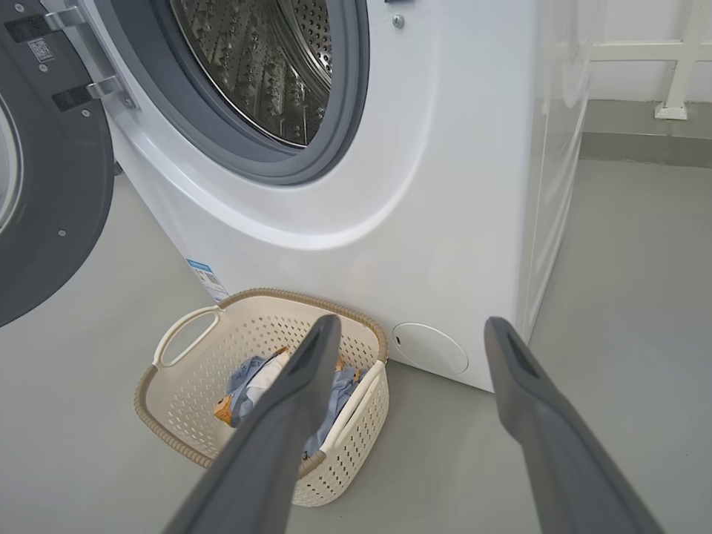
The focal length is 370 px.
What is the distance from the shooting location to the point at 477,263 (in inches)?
12.86

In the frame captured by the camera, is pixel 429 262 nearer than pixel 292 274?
Yes

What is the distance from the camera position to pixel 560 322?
1.763 ft

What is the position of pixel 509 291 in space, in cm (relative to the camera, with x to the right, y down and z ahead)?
(14.2, 2.3, 32.6)

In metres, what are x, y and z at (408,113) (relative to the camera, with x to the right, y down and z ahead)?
(0.041, -0.121, 0.286)

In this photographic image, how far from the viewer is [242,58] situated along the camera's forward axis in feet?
1.778

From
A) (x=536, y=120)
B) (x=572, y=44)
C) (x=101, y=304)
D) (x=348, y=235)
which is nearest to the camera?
(x=536, y=120)

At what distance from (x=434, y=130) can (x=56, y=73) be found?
42.0cm

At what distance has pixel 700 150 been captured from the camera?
28.95 inches

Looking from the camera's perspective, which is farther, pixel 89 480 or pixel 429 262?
pixel 89 480

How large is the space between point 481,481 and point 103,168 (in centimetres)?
58.3

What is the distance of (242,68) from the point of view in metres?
0.534

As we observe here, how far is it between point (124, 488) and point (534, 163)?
0.627 meters

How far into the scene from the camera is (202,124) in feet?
1.500

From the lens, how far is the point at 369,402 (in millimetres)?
377

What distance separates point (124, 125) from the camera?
0.493m

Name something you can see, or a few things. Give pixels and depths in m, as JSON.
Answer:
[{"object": "open door", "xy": [37, 222], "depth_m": 0.454}, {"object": "white rail", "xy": [676, 74], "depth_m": 0.763}, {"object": "basket", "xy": [178, 415], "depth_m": 0.490}]

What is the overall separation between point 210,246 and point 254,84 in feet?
0.810
